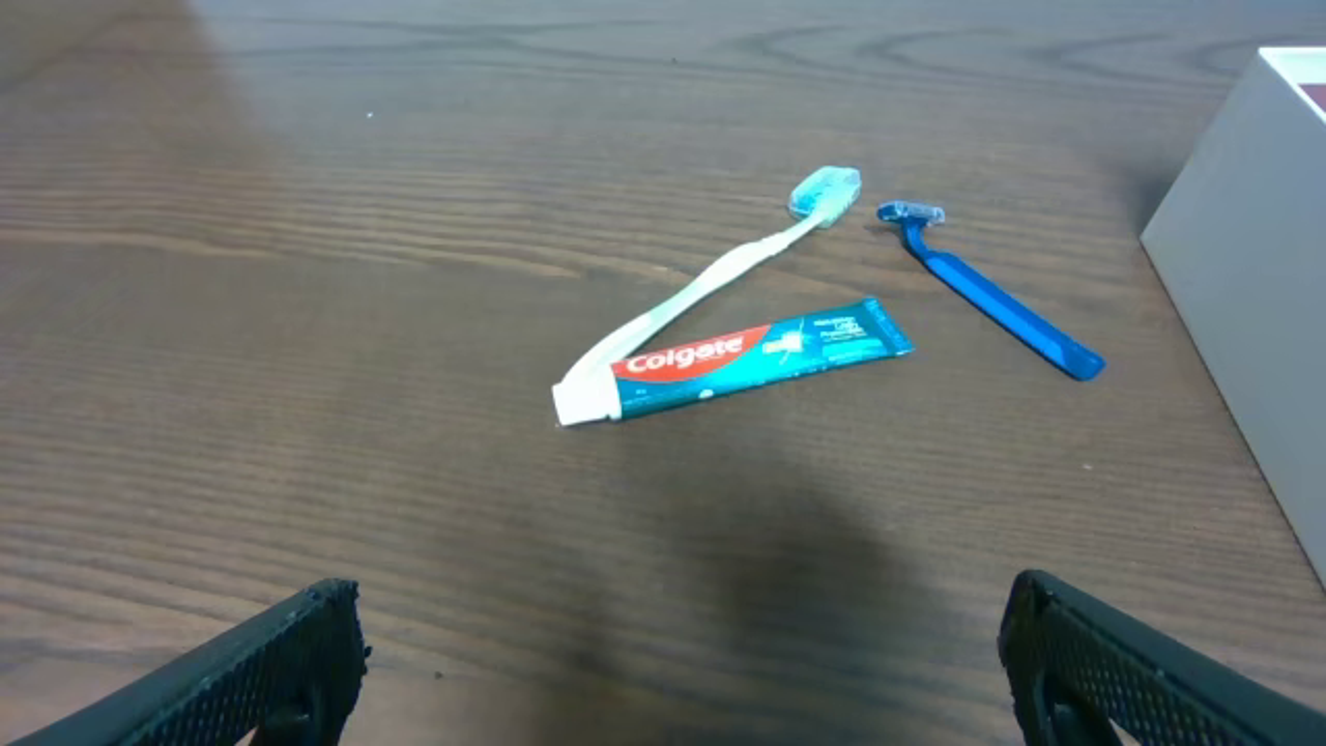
In camera terms, the target is the toothpaste @ 836,338: what left/right, up/down and forward/back move should the blue razor @ 914,216 make to get there?

left 2.0 in / down 2.4 in / back 1.9 in

Would you say the toothpaste is narrower than 0.43 in?

no

